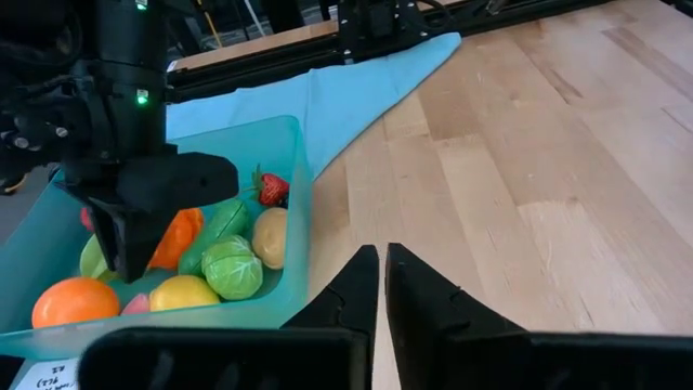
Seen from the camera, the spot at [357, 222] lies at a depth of thirty-one centimetres.
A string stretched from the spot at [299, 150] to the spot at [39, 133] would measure seventeen centimetres.
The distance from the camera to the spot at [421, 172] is thirty-four centimetres.
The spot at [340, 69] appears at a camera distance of forty-eight centimetres.
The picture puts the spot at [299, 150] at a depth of thirty-one centimetres.
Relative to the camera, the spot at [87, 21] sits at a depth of twenty centimetres.
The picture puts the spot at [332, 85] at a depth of forty-six centimetres.
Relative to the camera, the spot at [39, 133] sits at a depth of nineteen centimetres.
